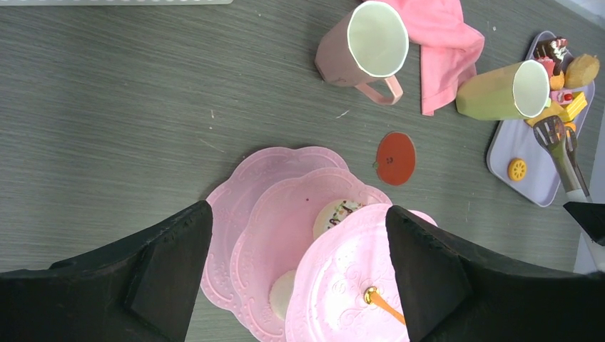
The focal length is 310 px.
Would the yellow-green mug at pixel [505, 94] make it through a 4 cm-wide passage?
nope
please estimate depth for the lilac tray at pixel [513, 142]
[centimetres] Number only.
59.7
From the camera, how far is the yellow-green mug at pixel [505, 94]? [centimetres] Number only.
44.0
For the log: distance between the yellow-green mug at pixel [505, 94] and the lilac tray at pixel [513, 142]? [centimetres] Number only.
20.5
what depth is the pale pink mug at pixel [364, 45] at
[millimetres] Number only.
390
